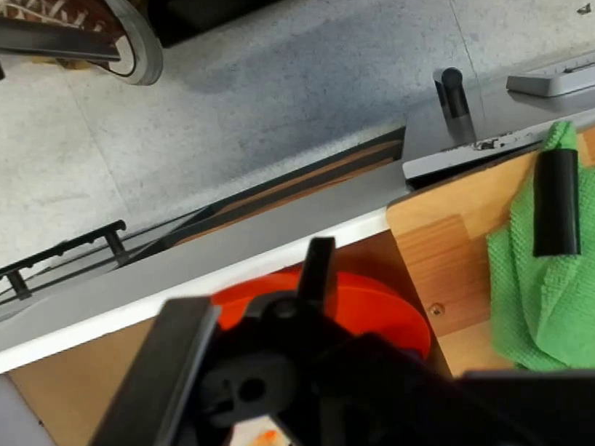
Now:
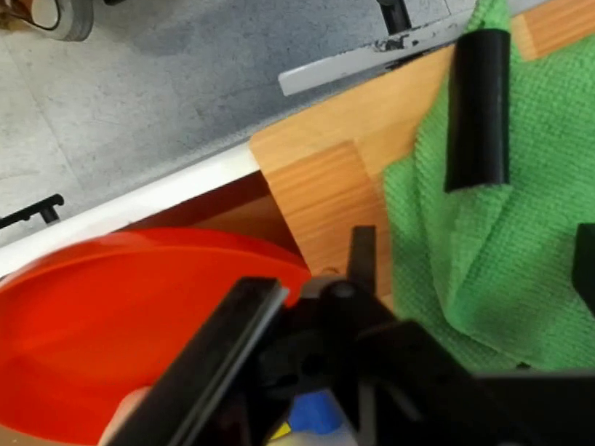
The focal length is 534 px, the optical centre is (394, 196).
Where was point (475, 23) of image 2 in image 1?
[553, 143]
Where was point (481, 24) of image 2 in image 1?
[558, 144]
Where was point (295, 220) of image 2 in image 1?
[414, 269]
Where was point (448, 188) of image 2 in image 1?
[536, 254]
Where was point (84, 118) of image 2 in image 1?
[134, 148]
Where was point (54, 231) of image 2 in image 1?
[223, 271]
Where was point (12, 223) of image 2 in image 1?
[77, 245]
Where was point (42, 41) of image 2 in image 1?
[100, 78]
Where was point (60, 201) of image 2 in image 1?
[122, 226]
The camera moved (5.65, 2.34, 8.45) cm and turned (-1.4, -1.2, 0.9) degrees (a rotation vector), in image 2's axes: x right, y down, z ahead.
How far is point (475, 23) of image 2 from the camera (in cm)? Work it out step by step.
Match in image 1: (553, 143)
Lens distortion: small
Without the rotation = (553, 143) rotated by (1.4, 1.2, -0.9) degrees = (565, 127)
Parallax in y = 127 - 23 = 104 px
Pixels from centre = 127 - 196 = -69 px
Depth = (focal length · move down - pixels from centre · move ahead) / parallax = (534 · 2.34 - (-69) · 8.45) / 104 = (1249.56 - (-583.05)) / 104 = 1832.61 / 104 = 17.6 cm
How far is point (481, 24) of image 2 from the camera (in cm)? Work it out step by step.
Match in image 1: (558, 144)
Lens distortion: small
Without the rotation = (558, 144) rotated by (1.4, 1.2, -0.9) degrees = (570, 128)
Parallax in y = 128 - 24 = 104 px
Pixels from centre = 128 - 196 = -68 px
Depth = (focal length · move down - pixels from centre · move ahead) / parallax = (534 · 2.34 - (-68) · 8.45) / 104 = (1249.56 - (-574.6)) / 104 = 1824.16 / 104 = 17.5 cm
